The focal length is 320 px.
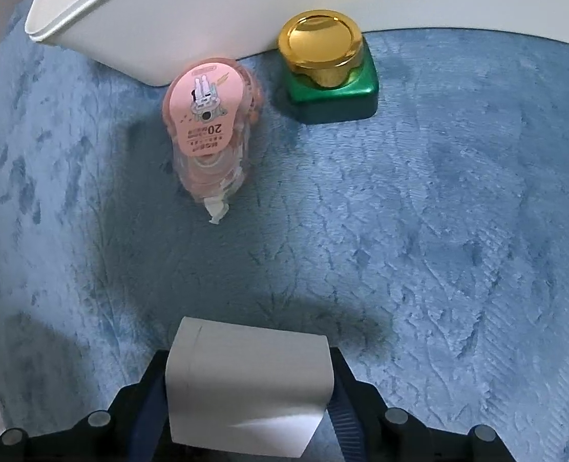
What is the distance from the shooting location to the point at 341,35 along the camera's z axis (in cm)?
9.6

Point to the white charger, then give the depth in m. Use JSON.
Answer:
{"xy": [250, 389], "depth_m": 0.087}

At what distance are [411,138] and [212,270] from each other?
10.8 centimetres

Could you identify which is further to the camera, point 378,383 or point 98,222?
point 98,222

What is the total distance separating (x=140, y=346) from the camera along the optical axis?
0.487 ft

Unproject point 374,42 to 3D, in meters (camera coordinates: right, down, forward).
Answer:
(0.046, -0.094, 0.132)

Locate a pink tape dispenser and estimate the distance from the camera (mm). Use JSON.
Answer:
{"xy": [209, 128], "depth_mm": 131}

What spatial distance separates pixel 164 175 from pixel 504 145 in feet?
0.545

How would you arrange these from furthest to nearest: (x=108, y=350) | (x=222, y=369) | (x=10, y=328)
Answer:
(x=10, y=328) → (x=108, y=350) → (x=222, y=369)

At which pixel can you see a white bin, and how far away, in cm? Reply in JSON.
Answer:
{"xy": [244, 4], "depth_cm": 10.2}

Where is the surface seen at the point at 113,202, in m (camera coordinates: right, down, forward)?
(-0.094, -0.018, 0.158)

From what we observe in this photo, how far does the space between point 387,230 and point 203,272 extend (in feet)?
0.278

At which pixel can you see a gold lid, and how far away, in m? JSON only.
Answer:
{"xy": [322, 60], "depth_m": 0.098}

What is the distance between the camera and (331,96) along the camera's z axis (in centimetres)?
11.4

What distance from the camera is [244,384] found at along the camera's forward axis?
8.7 cm

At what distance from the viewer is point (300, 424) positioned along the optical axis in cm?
9.3

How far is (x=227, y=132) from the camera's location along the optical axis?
130 millimetres

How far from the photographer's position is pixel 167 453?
0.399 feet

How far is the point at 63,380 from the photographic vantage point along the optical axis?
16.2cm

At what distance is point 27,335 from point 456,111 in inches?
12.20

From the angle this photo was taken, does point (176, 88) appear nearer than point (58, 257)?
Yes
